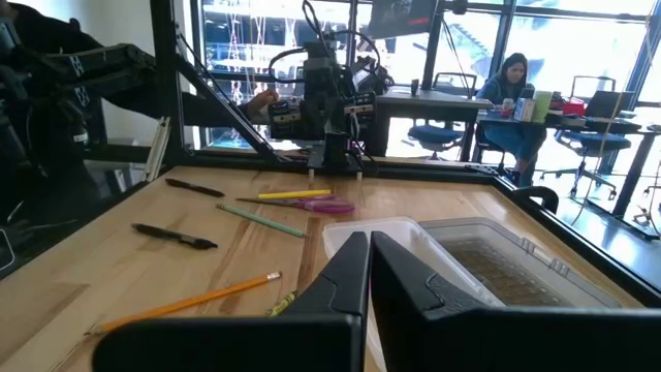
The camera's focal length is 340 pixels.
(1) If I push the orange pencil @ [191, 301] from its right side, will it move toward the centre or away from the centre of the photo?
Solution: away from the centre
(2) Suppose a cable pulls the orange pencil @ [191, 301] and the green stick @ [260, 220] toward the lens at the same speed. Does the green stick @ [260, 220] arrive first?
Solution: no
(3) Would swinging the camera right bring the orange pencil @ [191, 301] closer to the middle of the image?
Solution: no
